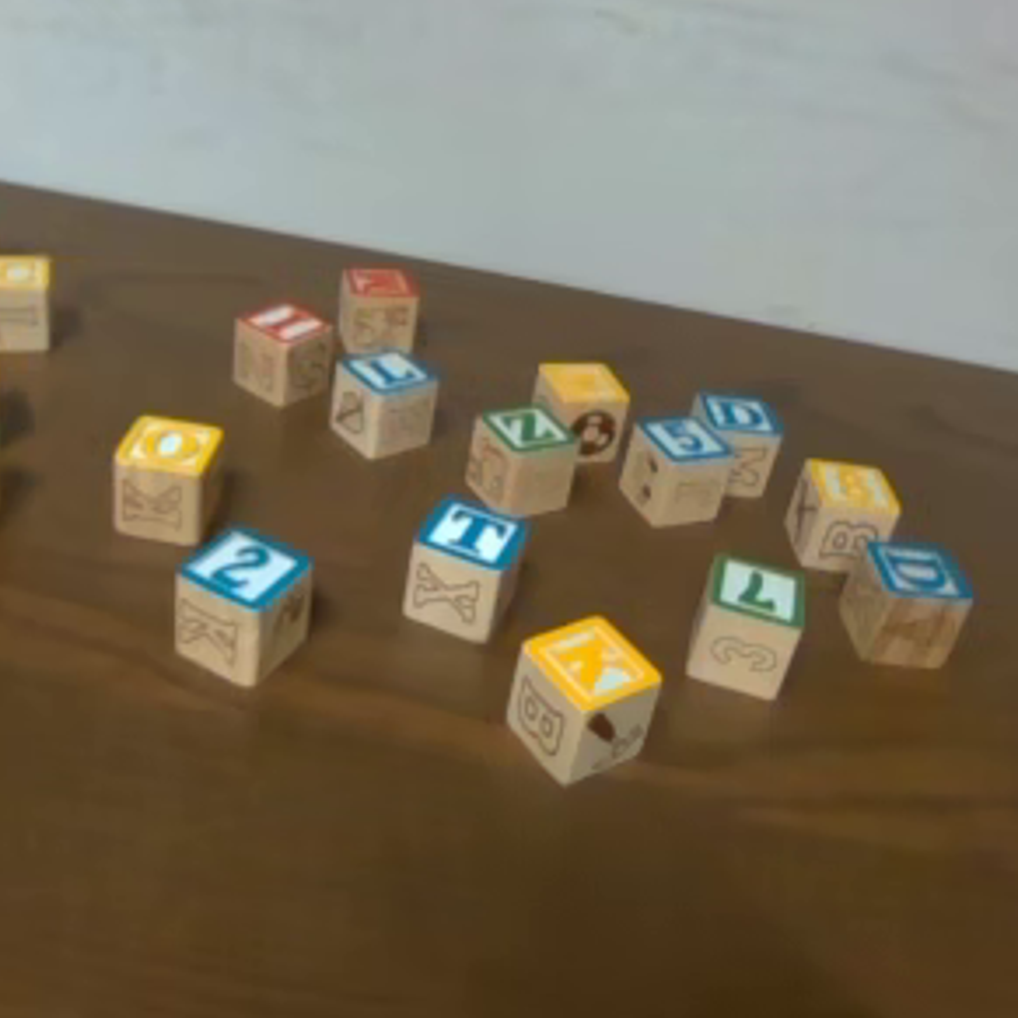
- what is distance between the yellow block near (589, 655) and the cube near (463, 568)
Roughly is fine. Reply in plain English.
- Roughly 0.05 m.
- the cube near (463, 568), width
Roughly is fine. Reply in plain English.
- It's about 0.03 m across.
